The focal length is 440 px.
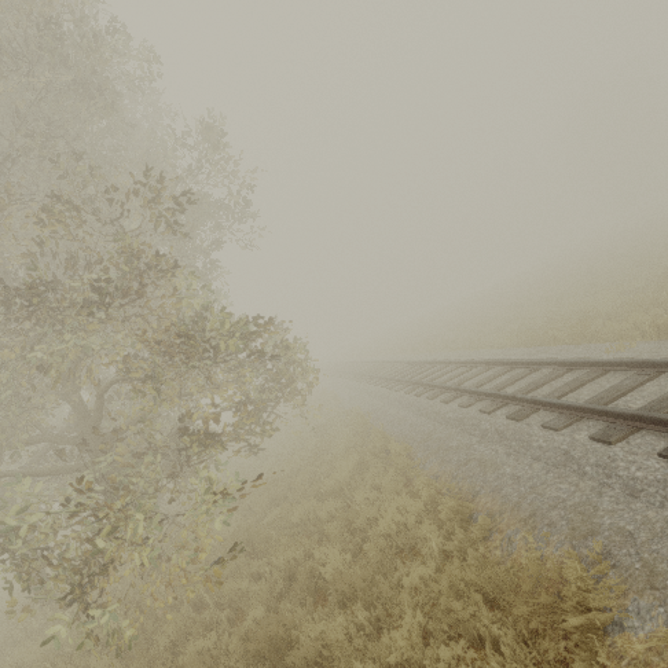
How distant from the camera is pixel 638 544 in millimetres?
3946

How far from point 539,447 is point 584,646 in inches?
127

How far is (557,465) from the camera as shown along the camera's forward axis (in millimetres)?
5907

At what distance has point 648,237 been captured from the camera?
2697cm

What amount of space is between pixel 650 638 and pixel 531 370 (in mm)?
7492

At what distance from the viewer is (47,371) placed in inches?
246

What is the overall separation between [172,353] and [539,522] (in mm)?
5562

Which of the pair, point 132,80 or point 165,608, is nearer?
point 165,608

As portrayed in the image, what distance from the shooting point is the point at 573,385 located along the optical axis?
7941 mm

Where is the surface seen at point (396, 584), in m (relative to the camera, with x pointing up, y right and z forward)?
(-3.35, 0.84, 5.75)

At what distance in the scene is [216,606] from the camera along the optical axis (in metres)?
7.46

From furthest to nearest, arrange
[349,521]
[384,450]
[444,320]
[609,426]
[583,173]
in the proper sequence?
[583,173], [444,320], [384,450], [349,521], [609,426]

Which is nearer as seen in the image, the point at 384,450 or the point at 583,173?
the point at 384,450

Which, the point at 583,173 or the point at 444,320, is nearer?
the point at 444,320

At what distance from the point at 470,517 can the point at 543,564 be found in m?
1.65

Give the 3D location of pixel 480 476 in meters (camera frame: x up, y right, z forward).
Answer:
(-2.20, 2.26, 6.68)

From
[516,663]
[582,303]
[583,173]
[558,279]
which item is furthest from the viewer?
[583,173]

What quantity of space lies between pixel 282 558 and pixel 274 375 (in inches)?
176

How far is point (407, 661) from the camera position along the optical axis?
441 cm

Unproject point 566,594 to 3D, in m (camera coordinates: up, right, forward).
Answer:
(-2.26, 2.02, 3.73)

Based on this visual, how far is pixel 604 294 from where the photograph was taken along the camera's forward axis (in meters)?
15.0

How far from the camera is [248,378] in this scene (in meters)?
7.24
